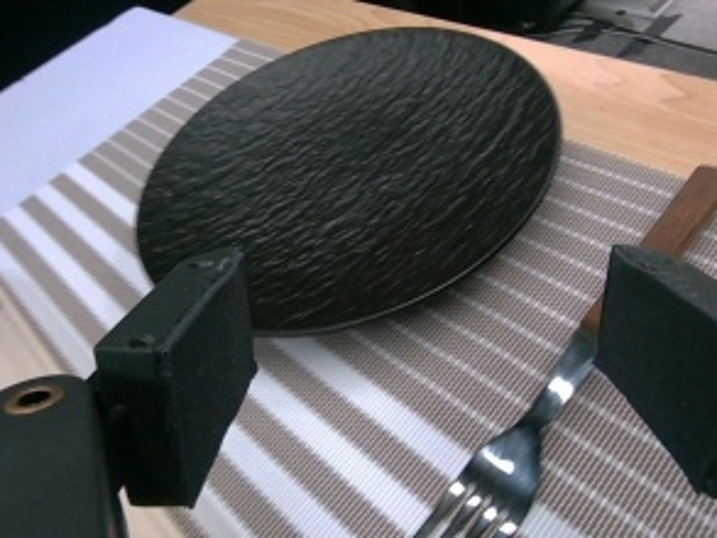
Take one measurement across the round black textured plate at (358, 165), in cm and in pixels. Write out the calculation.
Real span ≈ 20.0 cm
Edges: (146, 261), (552, 98)
Span in pixels = √((552 - 146)² + (261 - 98)²) = 437 px
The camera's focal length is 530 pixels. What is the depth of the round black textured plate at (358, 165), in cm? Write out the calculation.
Distance = focal length · real span / span in pixels = 530 · 20.0 / 437 = 24.3 cm
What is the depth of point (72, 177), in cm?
34.4
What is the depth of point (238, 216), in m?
0.265
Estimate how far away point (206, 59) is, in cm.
39.3
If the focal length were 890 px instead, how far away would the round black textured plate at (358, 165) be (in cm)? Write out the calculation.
Distance = focal length · real span / span in pixels = 890 · 20.0 / 437 = 40.7 cm
